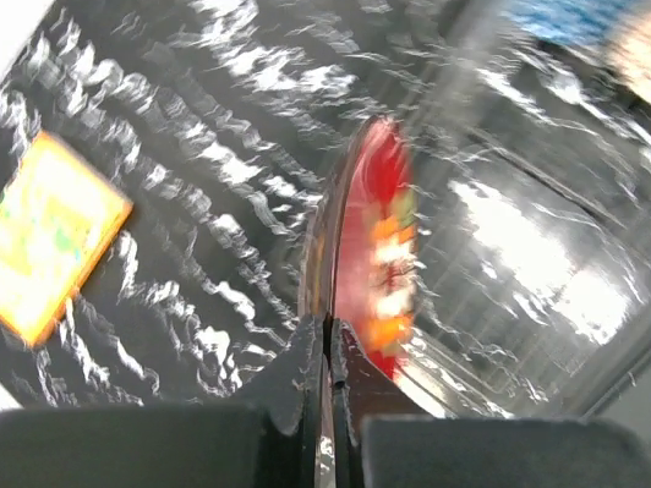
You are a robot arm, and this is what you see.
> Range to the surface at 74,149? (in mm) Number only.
564
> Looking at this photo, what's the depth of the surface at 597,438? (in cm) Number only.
3.2
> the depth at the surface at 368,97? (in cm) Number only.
49.2
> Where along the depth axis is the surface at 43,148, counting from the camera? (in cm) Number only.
54.4
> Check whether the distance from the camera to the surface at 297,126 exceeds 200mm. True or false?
True.
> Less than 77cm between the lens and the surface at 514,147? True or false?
True.
